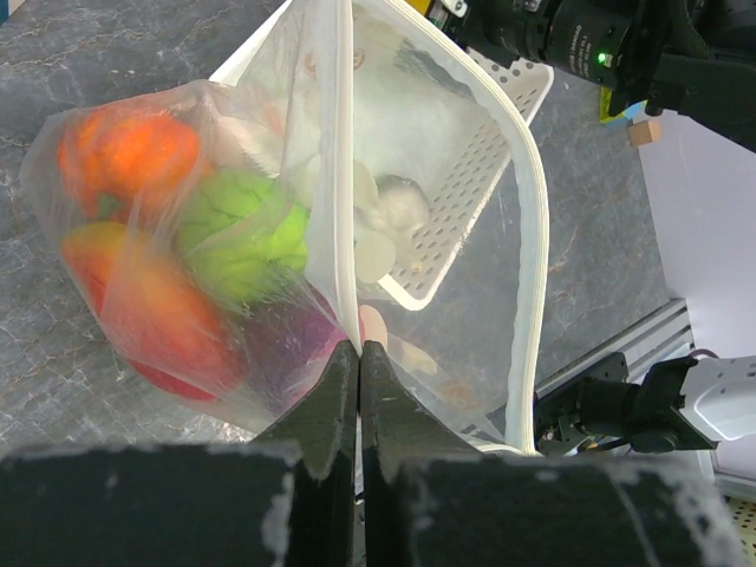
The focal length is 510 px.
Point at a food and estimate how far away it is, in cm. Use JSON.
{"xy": [162, 321], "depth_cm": 24.6}
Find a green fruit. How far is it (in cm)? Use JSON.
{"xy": [242, 221], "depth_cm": 24.8}
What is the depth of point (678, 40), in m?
0.261
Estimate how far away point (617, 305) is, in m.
0.672
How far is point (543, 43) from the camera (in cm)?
31.6
